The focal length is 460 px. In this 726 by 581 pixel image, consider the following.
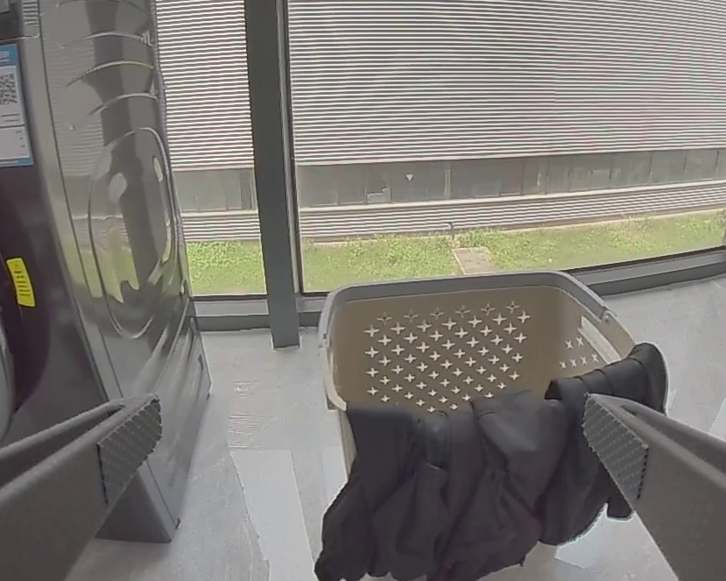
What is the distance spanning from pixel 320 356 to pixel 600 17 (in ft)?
3.418

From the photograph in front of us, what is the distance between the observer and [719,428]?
2.568 ft

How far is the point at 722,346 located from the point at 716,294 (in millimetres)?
291

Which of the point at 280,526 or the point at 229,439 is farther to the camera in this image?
the point at 229,439

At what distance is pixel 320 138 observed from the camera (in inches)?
39.54

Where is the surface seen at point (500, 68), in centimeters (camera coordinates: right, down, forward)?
(33.1, -51.0, 95.6)

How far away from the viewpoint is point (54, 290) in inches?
16.06

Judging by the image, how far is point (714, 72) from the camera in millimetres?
1009

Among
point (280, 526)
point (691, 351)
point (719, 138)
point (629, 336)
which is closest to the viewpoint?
point (629, 336)

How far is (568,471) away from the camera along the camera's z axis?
48.0 centimetres

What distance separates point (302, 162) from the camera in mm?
1031

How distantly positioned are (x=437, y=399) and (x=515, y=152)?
0.654 metres

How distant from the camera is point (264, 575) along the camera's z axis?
63.2 cm

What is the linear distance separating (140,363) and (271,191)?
447mm

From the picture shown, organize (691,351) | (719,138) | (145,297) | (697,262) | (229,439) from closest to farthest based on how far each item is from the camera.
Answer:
(145,297) < (229,439) < (691,351) < (719,138) < (697,262)

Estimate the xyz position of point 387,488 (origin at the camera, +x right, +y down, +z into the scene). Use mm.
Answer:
(25, 204, 465)

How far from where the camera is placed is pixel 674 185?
1183 mm

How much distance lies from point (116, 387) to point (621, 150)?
125.9 cm

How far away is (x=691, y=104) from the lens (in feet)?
3.458

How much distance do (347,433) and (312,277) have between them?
0.753 meters

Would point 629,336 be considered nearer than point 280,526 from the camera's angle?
Yes

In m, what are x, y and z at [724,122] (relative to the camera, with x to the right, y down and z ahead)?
(1.116, -0.448, 1.095)

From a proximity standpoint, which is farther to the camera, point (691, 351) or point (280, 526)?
point (691, 351)
